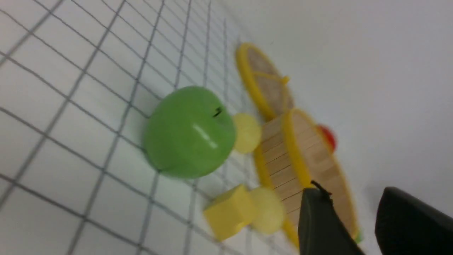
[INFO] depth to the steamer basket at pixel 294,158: 43 cm.
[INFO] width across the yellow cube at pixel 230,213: 5 cm.
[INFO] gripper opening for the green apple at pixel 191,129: 8 cm.
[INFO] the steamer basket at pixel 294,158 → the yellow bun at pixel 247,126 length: 8 cm.
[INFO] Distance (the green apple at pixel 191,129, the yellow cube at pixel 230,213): 10 cm.
